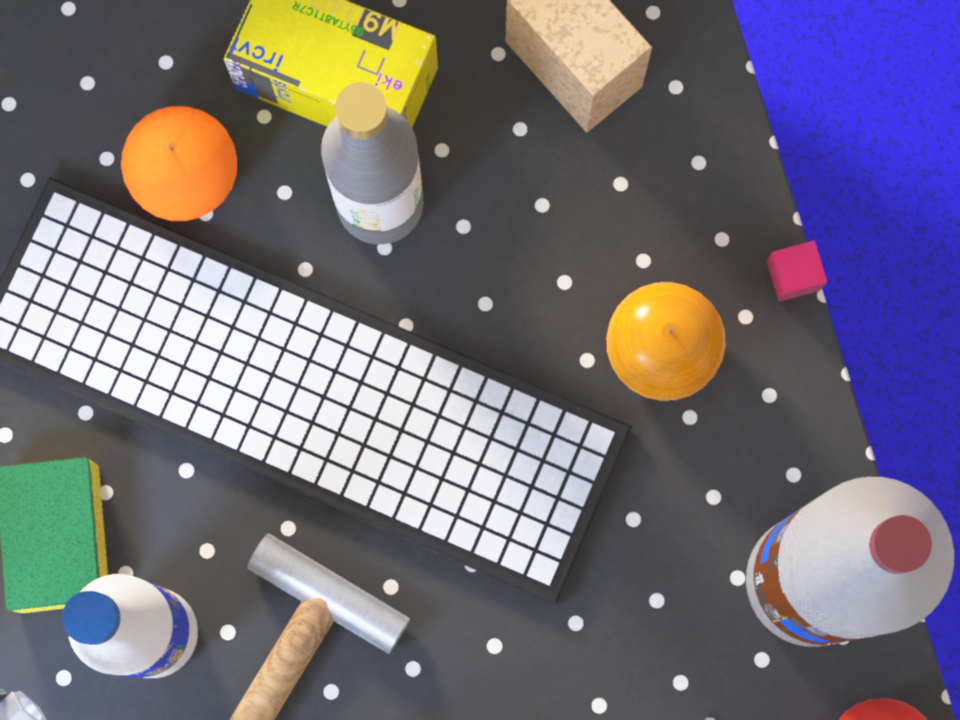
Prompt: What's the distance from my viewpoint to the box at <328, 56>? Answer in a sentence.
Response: The distance from the camera to the box at <328, 56> is 1.39 m.

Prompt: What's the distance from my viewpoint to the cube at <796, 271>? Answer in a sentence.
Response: The distance from the camera to the cube at <796, 271> is 1.41 m.

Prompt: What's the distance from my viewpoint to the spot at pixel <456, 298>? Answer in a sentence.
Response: The distance from the camera to the spot at pixel <456, 298> is 1.44 m.

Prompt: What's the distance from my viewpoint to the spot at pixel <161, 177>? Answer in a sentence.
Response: The distance from the camera to the spot at pixel <161, 177> is 1.38 m.

